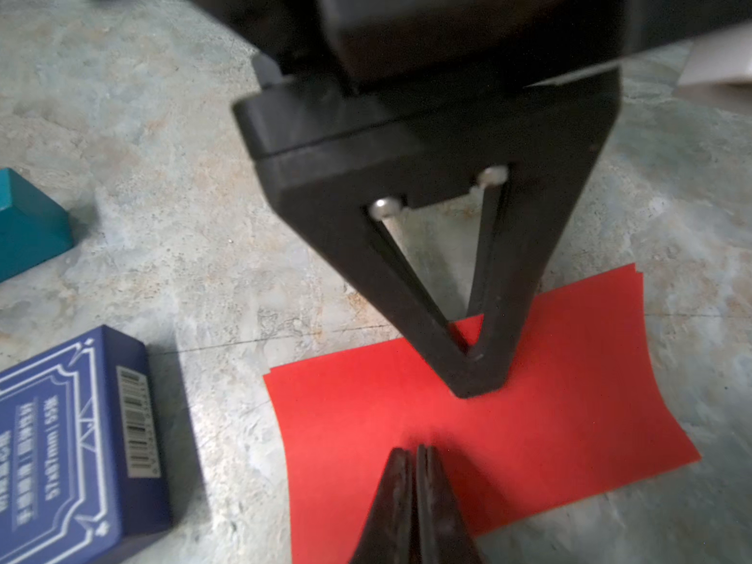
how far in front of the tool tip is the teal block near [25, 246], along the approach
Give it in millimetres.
59
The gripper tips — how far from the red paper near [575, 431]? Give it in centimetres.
5.2
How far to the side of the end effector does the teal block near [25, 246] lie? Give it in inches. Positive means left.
+6.1
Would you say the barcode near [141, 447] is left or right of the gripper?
left
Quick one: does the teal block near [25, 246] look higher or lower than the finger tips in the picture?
higher
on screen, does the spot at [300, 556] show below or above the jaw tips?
below
